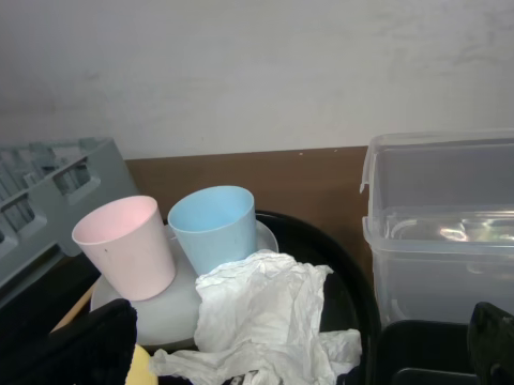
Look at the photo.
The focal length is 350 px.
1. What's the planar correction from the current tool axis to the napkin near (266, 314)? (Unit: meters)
To center the napkin near (266, 314) on the tool axis, the gripper moves 0.024 meters to the left and 0.106 meters down.
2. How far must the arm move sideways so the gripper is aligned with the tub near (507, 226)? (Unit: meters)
0.217 meters to the right or so.
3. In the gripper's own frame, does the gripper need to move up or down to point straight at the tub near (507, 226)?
In the tool frame, pointing straight at the tub near (507, 226) requires the gripper to move down.
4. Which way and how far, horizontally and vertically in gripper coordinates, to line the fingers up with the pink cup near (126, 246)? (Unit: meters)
Shift 0.150 meters to the left and 0.096 meters down.
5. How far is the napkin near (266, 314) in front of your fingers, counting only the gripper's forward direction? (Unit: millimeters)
110 millimeters from the fingertips.
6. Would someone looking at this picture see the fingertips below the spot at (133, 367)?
No.
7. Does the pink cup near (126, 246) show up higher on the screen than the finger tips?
Yes.
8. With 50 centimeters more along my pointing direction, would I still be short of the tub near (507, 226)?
no
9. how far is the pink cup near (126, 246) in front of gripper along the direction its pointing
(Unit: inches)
I'd say 7.0 inches.
